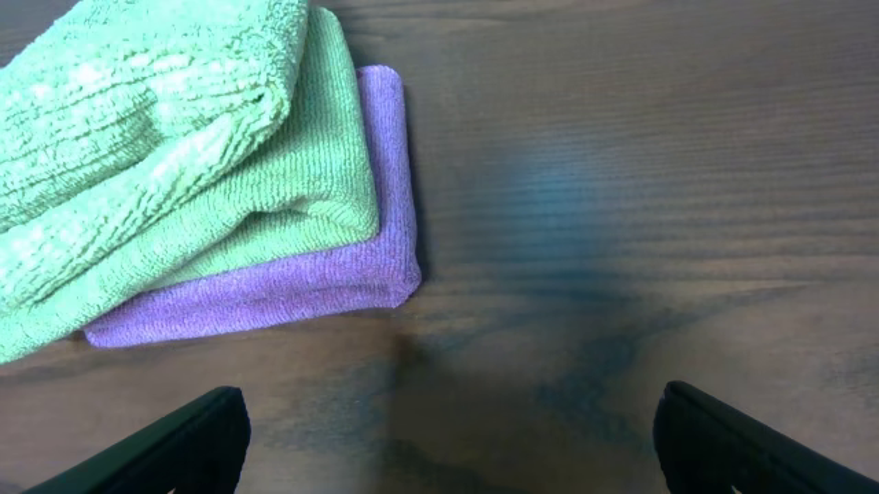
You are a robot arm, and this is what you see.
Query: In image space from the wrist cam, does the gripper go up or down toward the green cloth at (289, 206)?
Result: up
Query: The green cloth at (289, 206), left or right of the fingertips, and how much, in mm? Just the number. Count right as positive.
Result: -51
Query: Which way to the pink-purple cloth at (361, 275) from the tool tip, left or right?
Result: left
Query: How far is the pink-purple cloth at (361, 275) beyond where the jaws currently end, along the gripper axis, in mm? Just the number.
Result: 77
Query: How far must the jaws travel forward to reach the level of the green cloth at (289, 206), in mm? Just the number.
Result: 70
